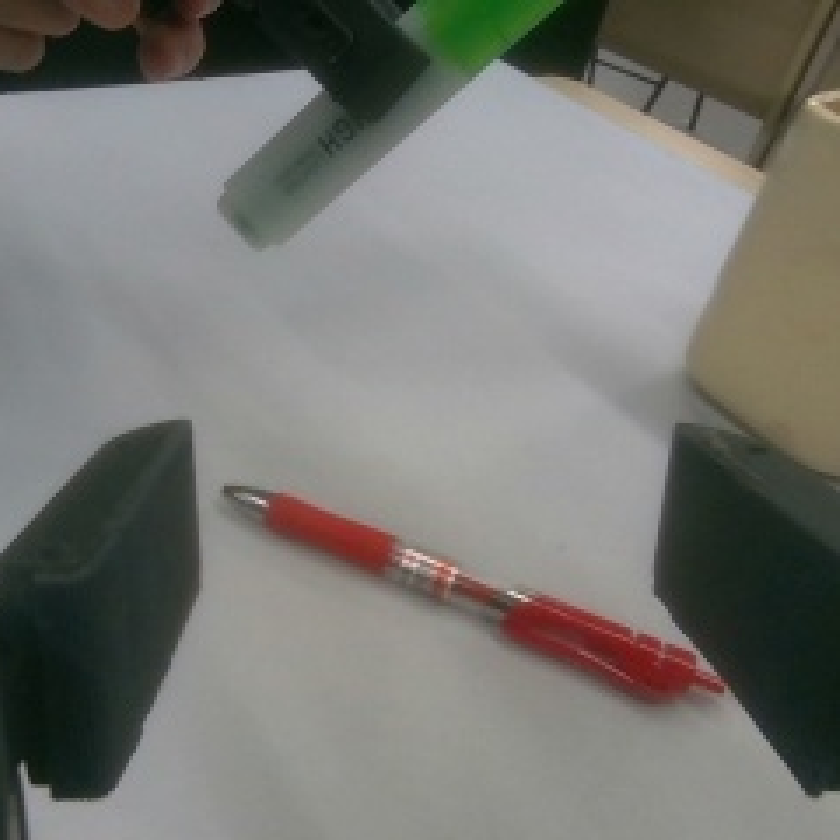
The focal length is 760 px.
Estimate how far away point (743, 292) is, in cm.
26.6
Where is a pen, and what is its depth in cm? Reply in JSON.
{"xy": [621, 656], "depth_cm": 19.9}
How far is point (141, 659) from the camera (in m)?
0.078
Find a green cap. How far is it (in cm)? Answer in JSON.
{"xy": [481, 40], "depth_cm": 19.4}
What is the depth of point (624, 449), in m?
0.274
